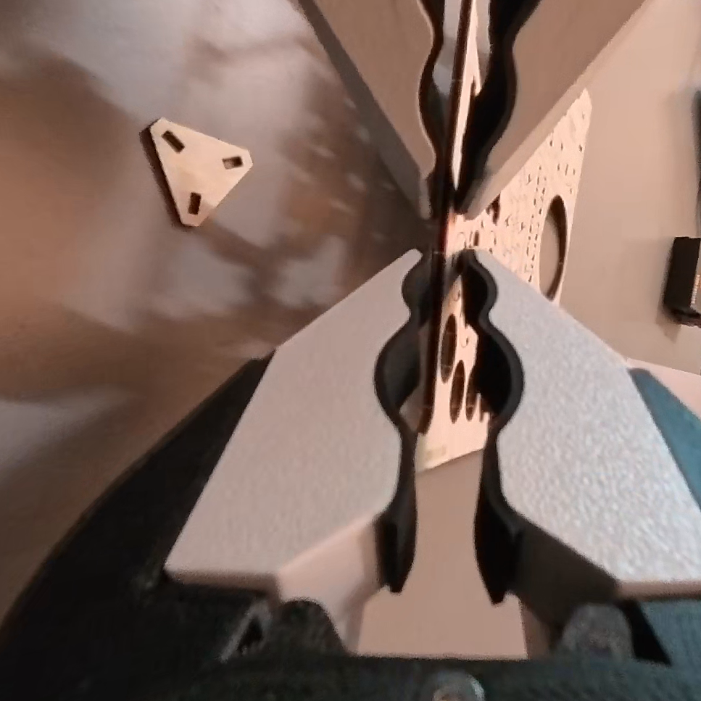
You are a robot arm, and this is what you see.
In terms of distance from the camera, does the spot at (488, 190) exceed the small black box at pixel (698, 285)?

No.

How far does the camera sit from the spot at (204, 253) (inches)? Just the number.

7.1

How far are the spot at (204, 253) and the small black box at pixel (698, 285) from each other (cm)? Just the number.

33.3

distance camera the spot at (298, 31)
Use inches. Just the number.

7.4

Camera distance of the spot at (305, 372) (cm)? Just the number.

9.6

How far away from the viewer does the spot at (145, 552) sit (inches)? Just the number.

2.9

